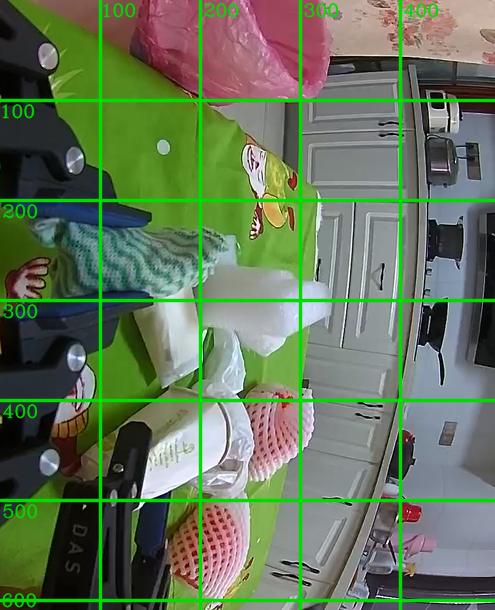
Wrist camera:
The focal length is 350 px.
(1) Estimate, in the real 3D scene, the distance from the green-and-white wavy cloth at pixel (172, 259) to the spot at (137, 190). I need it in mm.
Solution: 99
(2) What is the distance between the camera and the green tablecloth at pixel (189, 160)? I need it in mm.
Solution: 231
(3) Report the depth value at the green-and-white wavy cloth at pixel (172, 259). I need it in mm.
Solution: 122
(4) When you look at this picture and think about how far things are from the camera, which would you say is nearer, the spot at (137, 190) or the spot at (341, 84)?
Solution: spot at (137, 190)
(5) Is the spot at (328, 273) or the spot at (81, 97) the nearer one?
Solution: spot at (81, 97)
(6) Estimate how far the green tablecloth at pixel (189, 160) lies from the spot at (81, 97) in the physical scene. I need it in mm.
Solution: 98
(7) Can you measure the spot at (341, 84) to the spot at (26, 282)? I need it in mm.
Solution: 1984
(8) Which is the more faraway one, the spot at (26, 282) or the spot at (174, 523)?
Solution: spot at (174, 523)
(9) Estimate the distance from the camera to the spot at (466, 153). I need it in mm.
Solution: 1761
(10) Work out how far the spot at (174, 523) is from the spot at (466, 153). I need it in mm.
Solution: 2399
